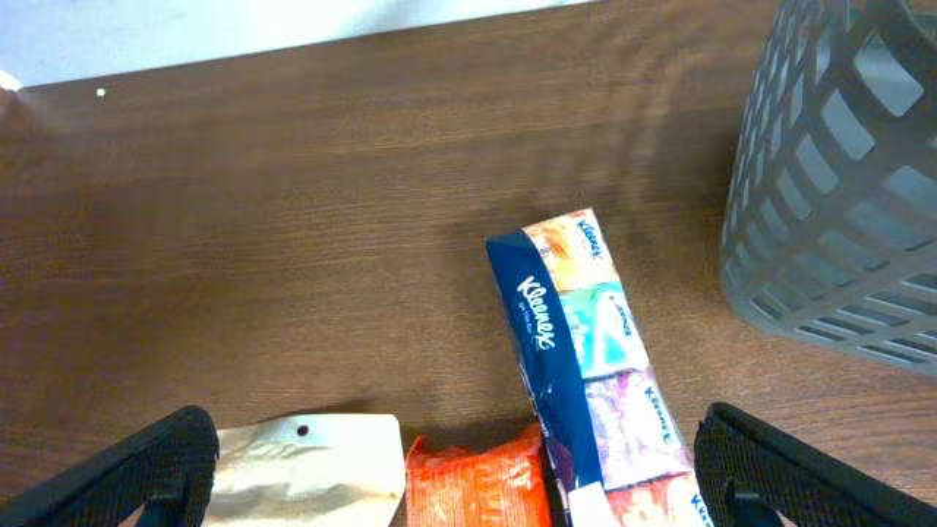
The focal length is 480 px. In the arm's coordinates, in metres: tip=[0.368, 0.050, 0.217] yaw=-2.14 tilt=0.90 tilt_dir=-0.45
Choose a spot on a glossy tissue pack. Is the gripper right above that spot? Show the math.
Glossy tissue pack: pixel (617, 448)
Where the gripper would land: (518, 469)
Error right in the image ≈ 0.053 m
Error up in the image ≈ 0.009 m
Image right, in the arm's axes = (cos(yaw), sin(yaw)) = (cos(-2.14), sin(-2.14)) = (-0.539, -0.842)
Image up, in the arm's axes = (-sin(yaw), cos(yaw)) = (0.842, -0.539)
Move = error right × image right + error up × image up = 0.053 × (-0.539, -0.842) + 0.009 × (0.842, -0.539) = (-0.021, -0.049) m
Goal = tip + move = (0.368, 0.050) + (-0.021, -0.049) = (0.347, 0.001) m
Distance to move = √((-0.021)² + (-0.049)²) = 0.053 m
Lined up (within 0.02 m)? 0.053 ≥ 0.02, so no
